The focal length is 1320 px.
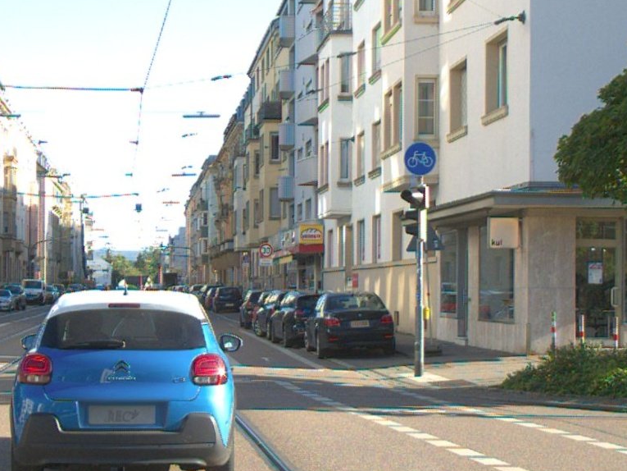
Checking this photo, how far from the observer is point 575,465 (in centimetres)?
1231

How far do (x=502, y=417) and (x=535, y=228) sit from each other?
11.6 m

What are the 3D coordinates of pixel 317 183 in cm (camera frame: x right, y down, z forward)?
(15, -230, 6199)

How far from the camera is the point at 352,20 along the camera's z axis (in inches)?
2064

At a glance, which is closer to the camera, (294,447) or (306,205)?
(294,447)

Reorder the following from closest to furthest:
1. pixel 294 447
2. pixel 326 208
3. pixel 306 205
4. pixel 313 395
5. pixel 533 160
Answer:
pixel 294 447, pixel 313 395, pixel 533 160, pixel 326 208, pixel 306 205

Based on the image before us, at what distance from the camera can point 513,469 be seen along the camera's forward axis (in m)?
11.8

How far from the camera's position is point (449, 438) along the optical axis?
568 inches

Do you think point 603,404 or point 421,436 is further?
point 603,404

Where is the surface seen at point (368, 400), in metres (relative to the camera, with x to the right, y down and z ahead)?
(0.78, 2.27, 19.17)

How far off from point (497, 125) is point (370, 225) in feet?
56.9

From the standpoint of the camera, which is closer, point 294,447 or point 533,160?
point 294,447

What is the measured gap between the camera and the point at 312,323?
32.8m

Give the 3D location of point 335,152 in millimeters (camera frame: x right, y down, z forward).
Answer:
(829, -3094, 52126)

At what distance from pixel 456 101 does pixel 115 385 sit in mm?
27343

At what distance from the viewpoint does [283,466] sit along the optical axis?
1195 cm

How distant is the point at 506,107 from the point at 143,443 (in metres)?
22.0

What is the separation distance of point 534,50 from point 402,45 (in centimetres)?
900

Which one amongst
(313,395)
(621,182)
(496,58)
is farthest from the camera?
(496,58)

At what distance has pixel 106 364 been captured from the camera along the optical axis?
9181mm

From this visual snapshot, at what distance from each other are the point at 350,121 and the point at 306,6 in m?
13.3

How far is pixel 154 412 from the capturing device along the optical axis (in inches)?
360

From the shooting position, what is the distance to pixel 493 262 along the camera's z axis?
32357 millimetres
